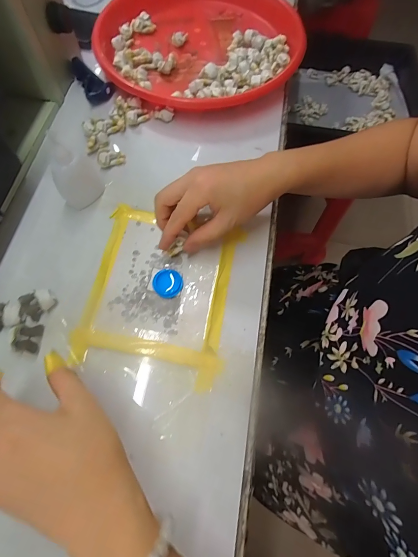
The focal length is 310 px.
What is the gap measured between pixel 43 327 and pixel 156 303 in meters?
0.109

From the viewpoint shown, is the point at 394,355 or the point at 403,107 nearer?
the point at 394,355

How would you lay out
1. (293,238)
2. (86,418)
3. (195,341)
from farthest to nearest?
(293,238), (195,341), (86,418)

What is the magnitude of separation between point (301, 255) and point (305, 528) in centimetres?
83.0

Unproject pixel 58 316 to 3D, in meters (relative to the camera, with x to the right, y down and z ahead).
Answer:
(-0.147, 0.035, 0.298)

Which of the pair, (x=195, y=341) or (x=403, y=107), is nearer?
(x=195, y=341)

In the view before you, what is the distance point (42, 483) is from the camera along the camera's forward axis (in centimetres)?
17.3

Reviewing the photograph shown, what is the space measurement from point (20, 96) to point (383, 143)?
1.403ft

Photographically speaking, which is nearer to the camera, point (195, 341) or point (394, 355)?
point (394, 355)

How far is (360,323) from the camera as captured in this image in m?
0.275

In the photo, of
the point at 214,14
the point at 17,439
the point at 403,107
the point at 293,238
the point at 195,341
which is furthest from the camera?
the point at 293,238

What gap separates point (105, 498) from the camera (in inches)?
7.12

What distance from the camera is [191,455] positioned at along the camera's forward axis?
0.885 feet

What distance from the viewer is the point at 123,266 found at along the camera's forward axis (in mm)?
316

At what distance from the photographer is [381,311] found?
0.250 metres

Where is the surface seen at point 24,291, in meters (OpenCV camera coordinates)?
(-0.181, 0.011, 0.297)

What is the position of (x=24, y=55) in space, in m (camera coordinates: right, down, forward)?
(-0.214, -0.259, 0.320)

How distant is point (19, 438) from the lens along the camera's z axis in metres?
0.178

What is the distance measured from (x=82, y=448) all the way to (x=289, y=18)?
1.874 feet

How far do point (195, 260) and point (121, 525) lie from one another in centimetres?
21.2

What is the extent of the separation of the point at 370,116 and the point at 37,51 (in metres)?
0.708

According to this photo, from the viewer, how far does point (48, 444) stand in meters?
0.182

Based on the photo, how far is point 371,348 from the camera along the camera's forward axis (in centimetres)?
25.7
